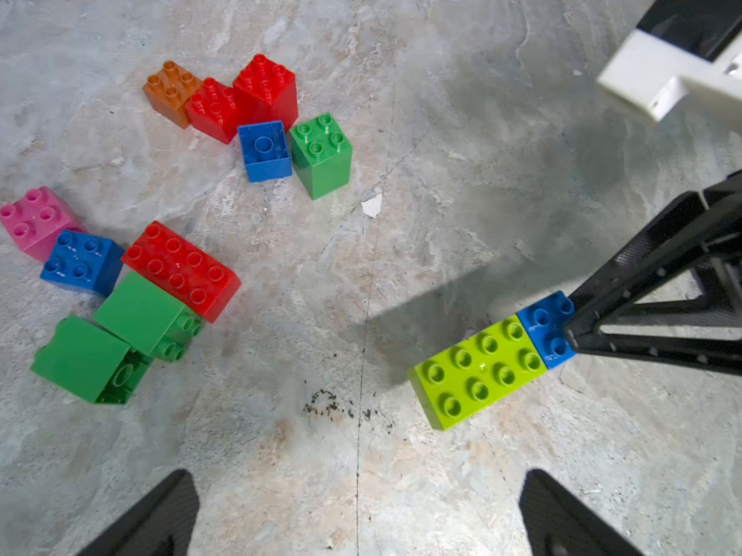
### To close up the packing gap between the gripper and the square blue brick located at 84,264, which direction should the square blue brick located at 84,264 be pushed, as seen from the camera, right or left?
right

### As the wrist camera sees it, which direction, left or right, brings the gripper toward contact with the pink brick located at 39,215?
left

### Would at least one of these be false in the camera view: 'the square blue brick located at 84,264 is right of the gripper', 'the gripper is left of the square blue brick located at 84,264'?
yes

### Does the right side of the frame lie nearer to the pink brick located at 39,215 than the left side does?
no

